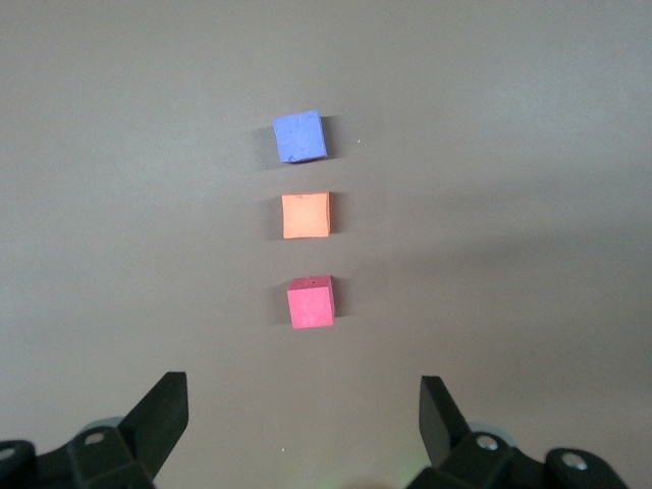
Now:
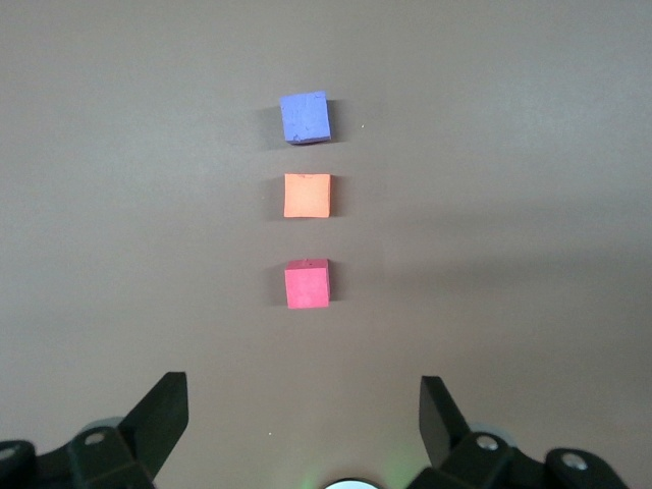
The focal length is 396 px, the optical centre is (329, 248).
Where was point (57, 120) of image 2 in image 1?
[56, 152]
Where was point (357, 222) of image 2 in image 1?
[358, 237]
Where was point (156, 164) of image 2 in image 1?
[155, 190]
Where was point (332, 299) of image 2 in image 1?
[337, 315]
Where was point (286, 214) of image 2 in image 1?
[286, 235]
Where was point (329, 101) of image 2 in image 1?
[323, 118]
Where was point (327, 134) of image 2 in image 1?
[322, 153]
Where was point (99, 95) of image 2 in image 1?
[95, 125]
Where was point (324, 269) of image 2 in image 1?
[327, 287]
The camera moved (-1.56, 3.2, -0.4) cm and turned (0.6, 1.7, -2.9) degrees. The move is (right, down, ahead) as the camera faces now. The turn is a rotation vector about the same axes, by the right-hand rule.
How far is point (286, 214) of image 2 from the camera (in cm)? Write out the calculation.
Same point in image 1: (286, 235)
Lens distortion: small
With the camera's turn undone = (286, 235) rotated by (-0.6, -1.7, 2.9) degrees = (275, 237)
Disparity in y = 237 - 214 = 23 px
Pixels from centre = 237 - 248 = -11 px
Depth = (focal length * move down - pixels from centre * move ahead) / disparity = (396 * 3.2 - (-11) * (-0.4)) / 23 = (1267.2 - 4.4) / 23 = 1262.8 / 23 = 54.9 cm
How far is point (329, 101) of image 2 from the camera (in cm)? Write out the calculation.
Same point in image 1: (323, 118)
Lens distortion: small
With the camera's turn undone = (323, 118) rotated by (-0.6, -1.7, 2.9) degrees = (318, 122)
Disparity in y = 122 - 101 = 21 px
Pixels from centre = 122 - 248 = -126 px
Depth = (focal length * move down - pixels from centre * move ahead) / disparity = (396 * 3.2 - (-126) * (-0.4)) / 21 = (1267.2 - 50.4) / 21 = 1216.8 / 21 = 57.9 cm
